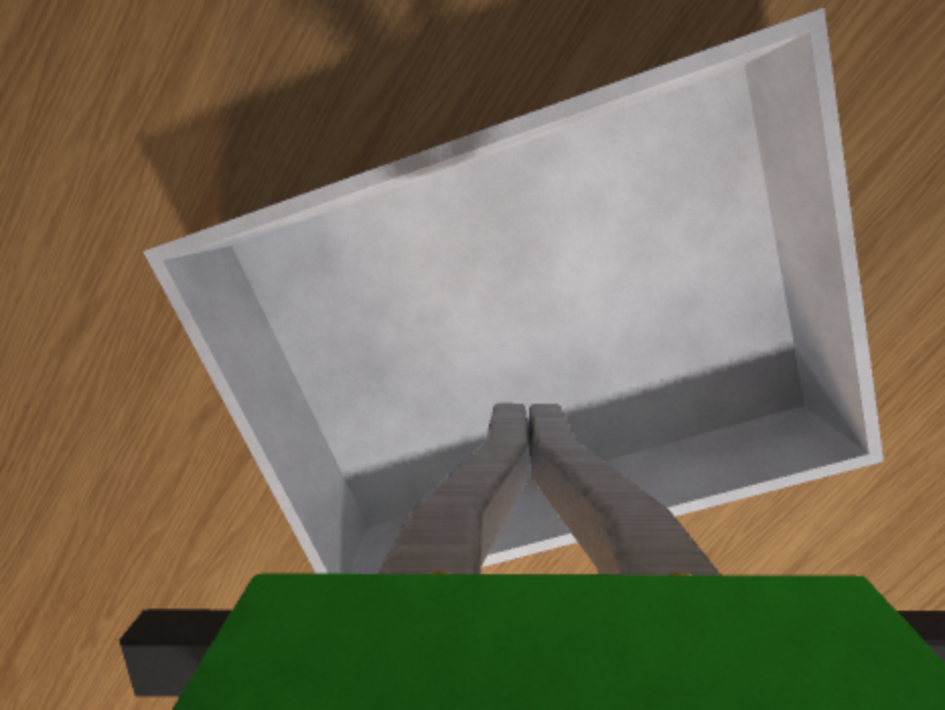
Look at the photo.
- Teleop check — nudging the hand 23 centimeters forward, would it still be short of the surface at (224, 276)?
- Nope.
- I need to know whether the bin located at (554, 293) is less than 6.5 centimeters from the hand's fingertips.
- Nope.
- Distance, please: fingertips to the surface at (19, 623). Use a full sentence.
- From the end effector fingertips to the surface at (19, 623) it is 39.1 centimeters.
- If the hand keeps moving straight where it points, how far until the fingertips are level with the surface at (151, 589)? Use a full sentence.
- Ignoring sideways offset, the surface at (151, 589) is ahead of the fingertips along the approach axis by 11.0 centimeters.
